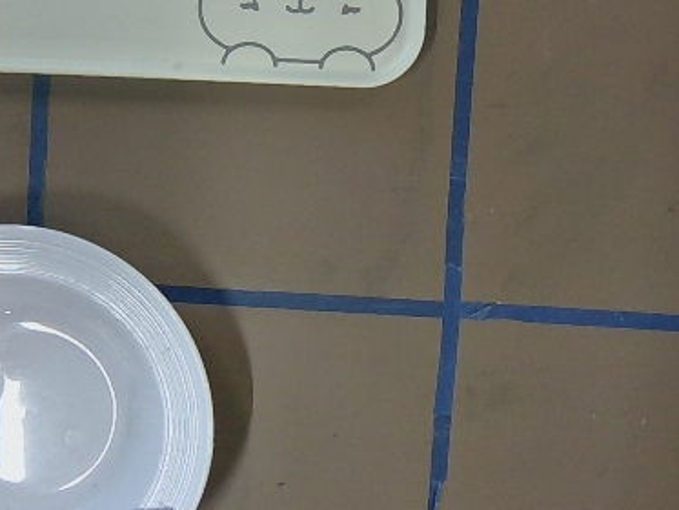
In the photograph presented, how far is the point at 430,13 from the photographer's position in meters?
0.479

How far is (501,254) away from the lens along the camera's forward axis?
49.3cm

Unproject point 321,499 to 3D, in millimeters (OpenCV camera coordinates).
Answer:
(-11, 146, 513)

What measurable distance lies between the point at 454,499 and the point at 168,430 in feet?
0.570

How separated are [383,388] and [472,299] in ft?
0.246

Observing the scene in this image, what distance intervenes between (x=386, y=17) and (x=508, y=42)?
7.2cm

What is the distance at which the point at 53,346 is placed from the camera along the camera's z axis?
0.499 meters

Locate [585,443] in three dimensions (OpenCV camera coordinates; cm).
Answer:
(14.7, 11.3, 50.3)

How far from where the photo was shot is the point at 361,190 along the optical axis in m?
0.492

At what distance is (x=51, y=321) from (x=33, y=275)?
3.1cm

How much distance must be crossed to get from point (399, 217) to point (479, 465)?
0.156 metres

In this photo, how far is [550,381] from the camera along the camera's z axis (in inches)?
19.69

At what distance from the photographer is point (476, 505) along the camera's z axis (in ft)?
1.672

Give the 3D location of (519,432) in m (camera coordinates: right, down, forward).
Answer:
(0.108, 0.106, 0.504)

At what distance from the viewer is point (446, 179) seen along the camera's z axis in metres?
0.489

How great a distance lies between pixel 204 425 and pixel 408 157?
0.629 ft

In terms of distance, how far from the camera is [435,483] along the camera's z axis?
50.9 centimetres

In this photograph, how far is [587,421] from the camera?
50.2 centimetres
